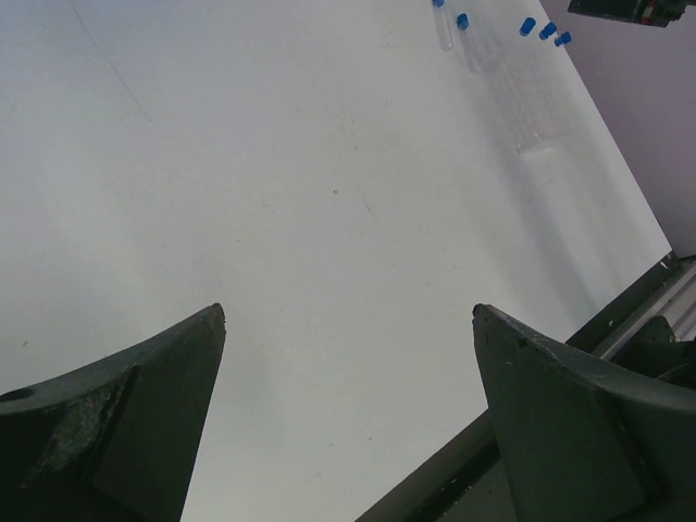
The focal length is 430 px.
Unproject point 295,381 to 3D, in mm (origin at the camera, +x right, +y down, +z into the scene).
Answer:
(-44, 90, 328)

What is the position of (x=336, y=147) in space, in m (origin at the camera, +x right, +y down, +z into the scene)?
(-0.015, -0.112, 0.408)

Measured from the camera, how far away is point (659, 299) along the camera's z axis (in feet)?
1.956

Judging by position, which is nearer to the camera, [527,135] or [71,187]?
[71,187]

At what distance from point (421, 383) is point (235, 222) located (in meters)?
0.214

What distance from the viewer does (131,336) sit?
0.284 m

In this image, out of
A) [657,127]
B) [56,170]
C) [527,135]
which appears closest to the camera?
[56,170]

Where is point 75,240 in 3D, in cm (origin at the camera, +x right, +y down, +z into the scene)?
(-18.7, -1.6, 28.5)

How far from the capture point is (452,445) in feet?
1.245

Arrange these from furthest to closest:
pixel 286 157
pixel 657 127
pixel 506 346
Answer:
1. pixel 657 127
2. pixel 286 157
3. pixel 506 346

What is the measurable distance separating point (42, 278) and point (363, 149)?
0.288m

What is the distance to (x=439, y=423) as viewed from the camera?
0.379 meters

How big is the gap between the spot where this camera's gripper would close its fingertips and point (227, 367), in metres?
0.190

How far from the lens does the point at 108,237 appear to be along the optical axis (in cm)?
29.5

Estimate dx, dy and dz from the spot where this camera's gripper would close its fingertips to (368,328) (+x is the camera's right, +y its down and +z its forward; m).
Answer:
(0.016, 0.038, 0.221)

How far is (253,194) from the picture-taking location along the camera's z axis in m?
0.355

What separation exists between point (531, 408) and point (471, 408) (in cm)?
32.3

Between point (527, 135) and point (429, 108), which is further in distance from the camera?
point (527, 135)

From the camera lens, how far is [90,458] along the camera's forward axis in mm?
74

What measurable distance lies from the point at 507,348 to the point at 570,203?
524mm

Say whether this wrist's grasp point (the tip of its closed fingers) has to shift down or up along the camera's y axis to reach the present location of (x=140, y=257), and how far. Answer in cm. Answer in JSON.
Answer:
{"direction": "up", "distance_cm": 2.3}

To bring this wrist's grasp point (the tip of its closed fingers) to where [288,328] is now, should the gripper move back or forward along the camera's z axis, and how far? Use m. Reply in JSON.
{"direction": "forward", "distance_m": 0.188}

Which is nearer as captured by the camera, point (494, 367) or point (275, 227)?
point (494, 367)

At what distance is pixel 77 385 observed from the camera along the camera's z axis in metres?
0.080

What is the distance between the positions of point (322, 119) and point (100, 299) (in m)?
0.250

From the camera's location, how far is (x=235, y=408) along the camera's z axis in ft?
0.994

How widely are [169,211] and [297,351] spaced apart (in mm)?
145
